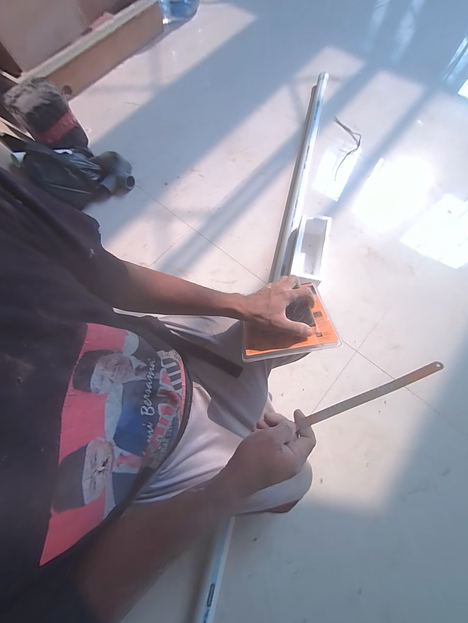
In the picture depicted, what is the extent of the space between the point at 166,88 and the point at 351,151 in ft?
3.771

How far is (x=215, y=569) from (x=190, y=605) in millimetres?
102

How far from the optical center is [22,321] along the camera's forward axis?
0.175m

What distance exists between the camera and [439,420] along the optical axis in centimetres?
68.9

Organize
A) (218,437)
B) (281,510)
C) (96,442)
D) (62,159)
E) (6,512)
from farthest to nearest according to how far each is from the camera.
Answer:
(62,159) > (281,510) > (218,437) > (96,442) > (6,512)

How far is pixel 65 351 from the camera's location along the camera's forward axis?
0.203 m

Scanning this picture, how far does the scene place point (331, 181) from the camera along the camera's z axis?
3.409 feet

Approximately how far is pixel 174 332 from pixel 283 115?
1318 millimetres

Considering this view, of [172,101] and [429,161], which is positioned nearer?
[429,161]

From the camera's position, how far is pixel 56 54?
3.935 ft

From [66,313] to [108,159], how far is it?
3.683 feet

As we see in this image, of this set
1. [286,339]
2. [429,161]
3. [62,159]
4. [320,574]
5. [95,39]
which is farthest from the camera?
[95,39]

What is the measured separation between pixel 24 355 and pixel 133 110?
1.666m

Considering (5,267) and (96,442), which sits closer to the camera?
(5,267)

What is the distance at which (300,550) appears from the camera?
63.3 cm

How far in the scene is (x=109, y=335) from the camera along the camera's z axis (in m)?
0.247

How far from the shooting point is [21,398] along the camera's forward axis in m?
0.170

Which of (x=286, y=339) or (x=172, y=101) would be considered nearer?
(x=286, y=339)

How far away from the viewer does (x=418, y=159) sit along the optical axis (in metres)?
1.051

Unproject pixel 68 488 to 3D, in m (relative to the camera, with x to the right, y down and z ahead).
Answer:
(-0.139, 0.149, 0.191)

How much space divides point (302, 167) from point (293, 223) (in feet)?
1.030

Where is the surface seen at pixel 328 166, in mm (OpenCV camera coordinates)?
(431, -666, 1052)

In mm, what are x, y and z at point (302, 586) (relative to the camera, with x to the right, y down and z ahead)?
(183, 738, 603)
